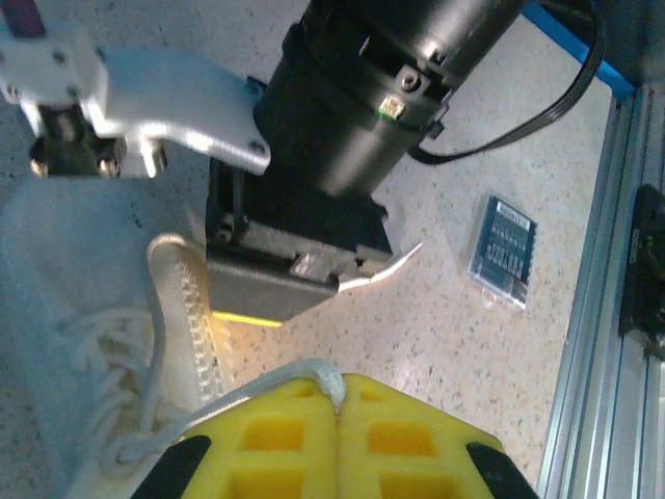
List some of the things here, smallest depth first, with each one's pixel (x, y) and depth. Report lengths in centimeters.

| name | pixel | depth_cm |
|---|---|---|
| white shoe | [106, 320] | 17.4 |
| small dark blue packet | [501, 259] | 31.1 |

